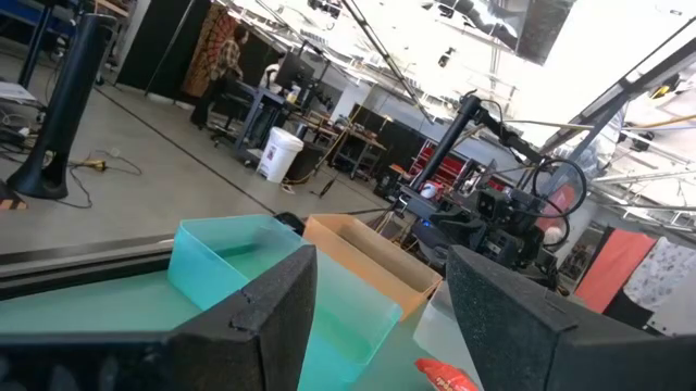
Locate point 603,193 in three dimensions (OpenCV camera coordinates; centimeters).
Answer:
(293.5, -5.6, 406.3)

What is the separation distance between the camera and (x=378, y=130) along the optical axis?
4.93 metres

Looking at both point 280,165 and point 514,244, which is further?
point 280,165

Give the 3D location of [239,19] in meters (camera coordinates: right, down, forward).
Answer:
(-1.510, -2.440, 4.742)

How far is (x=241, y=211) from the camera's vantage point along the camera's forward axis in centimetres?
293.2

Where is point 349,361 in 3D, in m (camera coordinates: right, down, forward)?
(-0.001, 0.151, 0.326)

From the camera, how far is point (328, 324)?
473 millimetres

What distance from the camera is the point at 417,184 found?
49.86 inches

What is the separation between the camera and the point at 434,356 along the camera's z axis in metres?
0.54

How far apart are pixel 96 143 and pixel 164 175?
571 mm

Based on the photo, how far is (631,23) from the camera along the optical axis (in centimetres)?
245.7

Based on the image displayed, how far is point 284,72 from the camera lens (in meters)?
4.16

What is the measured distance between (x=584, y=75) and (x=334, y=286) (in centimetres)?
376.3

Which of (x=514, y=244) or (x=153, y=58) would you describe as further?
(x=153, y=58)

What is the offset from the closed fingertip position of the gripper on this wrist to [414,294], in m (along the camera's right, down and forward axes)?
(0.100, 0.148, 0.500)

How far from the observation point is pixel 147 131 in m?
3.58

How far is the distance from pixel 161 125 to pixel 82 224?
7.947 feet

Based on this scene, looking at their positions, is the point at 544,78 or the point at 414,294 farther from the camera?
the point at 544,78

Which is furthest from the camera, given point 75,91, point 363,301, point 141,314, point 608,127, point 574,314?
point 75,91

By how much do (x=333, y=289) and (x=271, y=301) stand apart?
462 millimetres

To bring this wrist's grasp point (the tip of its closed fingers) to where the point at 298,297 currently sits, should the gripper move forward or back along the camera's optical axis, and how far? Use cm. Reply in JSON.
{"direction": "back", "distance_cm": 2.8}

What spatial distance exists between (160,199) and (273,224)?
227.7cm

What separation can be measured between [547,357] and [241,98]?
193.10 inches

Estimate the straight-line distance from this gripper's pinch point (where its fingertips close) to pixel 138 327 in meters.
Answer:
0.30

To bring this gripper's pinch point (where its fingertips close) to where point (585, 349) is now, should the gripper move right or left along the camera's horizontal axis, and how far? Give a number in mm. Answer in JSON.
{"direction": "right", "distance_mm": 25}

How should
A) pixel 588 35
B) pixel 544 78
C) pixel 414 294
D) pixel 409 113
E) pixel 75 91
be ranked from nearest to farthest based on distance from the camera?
1. pixel 414 294
2. pixel 75 91
3. pixel 588 35
4. pixel 544 78
5. pixel 409 113

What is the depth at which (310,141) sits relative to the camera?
4572mm
